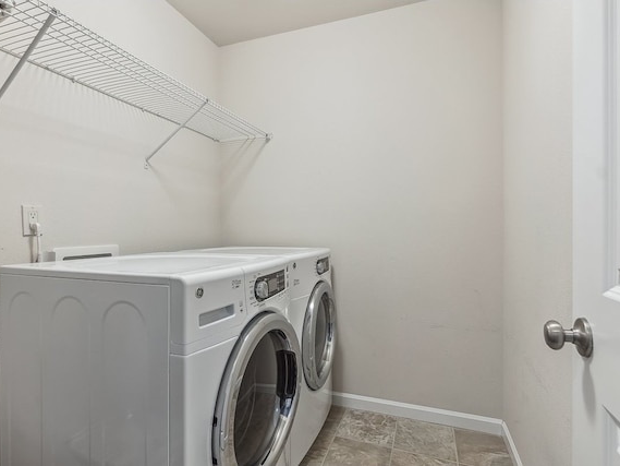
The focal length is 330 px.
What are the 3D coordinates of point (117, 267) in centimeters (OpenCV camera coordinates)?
(-60, 11, 100)

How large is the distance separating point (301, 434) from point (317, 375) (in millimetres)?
274

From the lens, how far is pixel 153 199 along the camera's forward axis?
1792 mm

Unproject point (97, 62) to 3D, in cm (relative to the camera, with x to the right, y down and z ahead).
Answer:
(-88, -70, 132)

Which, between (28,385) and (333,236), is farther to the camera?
(333,236)

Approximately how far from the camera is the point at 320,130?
215 centimetres

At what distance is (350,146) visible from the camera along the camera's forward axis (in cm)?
208

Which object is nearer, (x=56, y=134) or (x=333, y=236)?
(x=56, y=134)

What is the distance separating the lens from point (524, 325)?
55.7 inches

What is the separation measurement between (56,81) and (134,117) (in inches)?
15.7

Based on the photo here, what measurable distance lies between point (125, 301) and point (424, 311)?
1.63m

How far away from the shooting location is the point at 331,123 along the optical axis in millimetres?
2127

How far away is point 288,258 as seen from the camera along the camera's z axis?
4.44ft

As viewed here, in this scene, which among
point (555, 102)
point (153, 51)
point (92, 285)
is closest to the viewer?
point (92, 285)

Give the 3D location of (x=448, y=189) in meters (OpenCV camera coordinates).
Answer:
(0.80, -0.25, 1.90)

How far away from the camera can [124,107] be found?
1631 mm

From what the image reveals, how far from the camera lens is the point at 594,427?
562 millimetres

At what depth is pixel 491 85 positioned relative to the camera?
183 cm

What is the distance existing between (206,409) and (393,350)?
4.70 ft

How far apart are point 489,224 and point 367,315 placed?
88 centimetres

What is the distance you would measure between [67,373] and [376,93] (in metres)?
2.02

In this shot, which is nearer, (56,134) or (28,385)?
(28,385)

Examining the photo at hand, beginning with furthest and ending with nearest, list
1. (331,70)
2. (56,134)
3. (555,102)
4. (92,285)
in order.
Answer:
(331,70)
(56,134)
(555,102)
(92,285)
